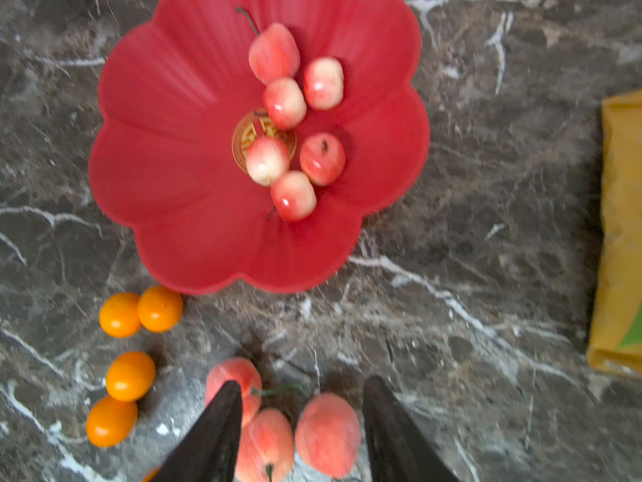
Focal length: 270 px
The spot at (299, 40) sits 232 mm from the camera.
The range from the camera to the red flower-shaped fruit bowl at (167, 167) is 228 mm.
The camera sees the spot at (133, 102) at a depth of 215 mm.
In the real scene, the spot at (28, 389) and the red flower-shaped fruit bowl at (167, 167) are separated by 226 mm, point to point.
The range from the camera to the spot at (28, 389) is 225 mm.
